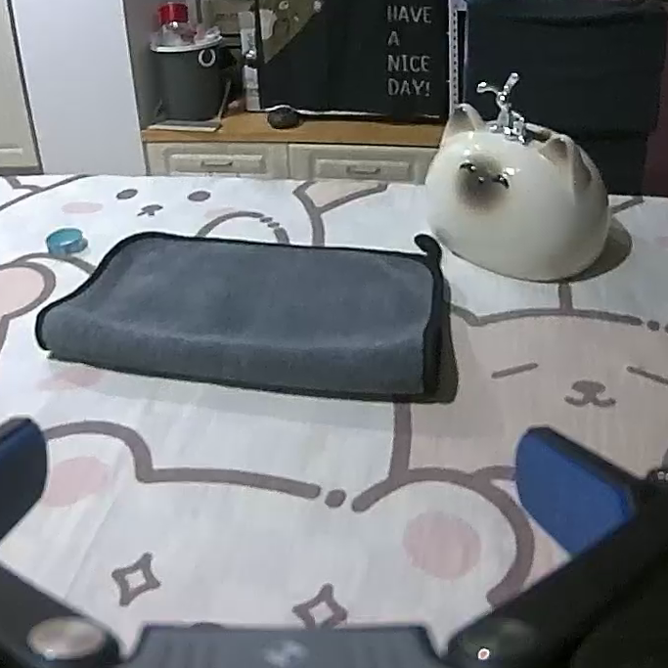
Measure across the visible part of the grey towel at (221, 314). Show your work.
Real size ~ 30.2 cm
Opposite edges: (42, 312), (443, 317)
Size in pixels = sqrt((443 - 42)**2 + (317 - 312)**2) = 401 px
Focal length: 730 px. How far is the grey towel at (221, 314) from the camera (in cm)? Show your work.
Depth = focal length * real size / size in pixels = 730 * 30.2 / 401 = 55.0 cm
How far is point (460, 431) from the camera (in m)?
0.449
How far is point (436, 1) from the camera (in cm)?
206.6
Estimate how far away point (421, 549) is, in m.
0.373
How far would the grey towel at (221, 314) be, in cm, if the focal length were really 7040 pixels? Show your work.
Depth = focal length * real size / size in pixels = 7040 * 30.2 / 401 = 530.2 cm
